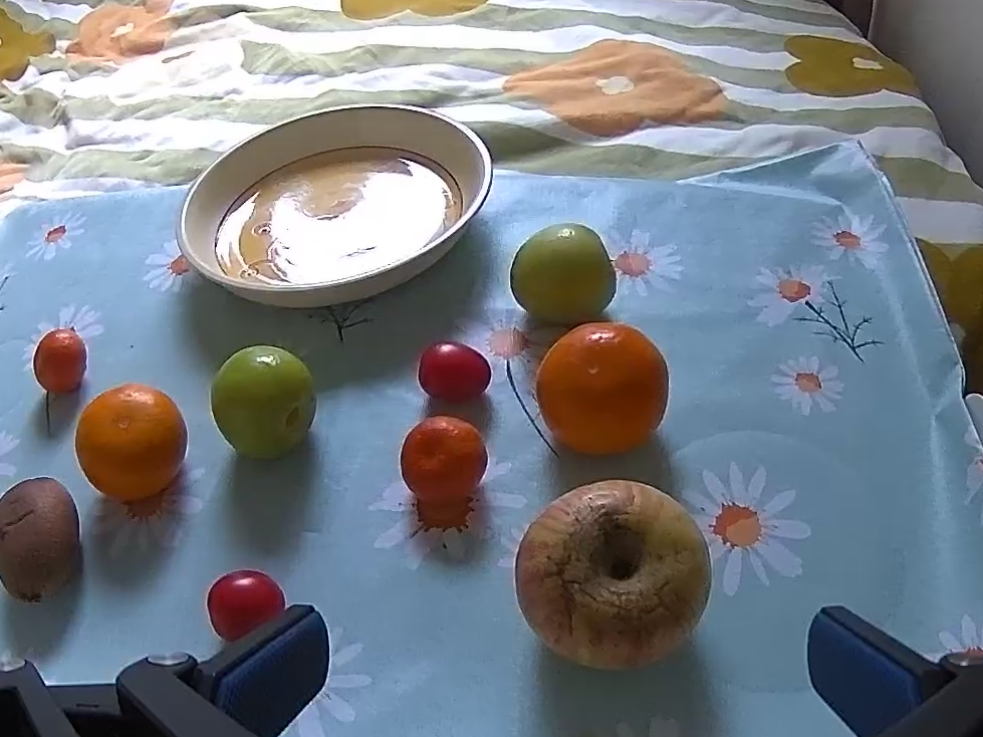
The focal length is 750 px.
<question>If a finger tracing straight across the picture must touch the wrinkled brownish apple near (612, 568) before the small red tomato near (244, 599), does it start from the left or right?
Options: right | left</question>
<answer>right</answer>
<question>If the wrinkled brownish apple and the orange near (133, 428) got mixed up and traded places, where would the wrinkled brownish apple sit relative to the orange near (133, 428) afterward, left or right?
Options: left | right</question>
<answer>left</answer>
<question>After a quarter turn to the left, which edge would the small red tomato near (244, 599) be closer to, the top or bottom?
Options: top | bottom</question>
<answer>bottom</answer>
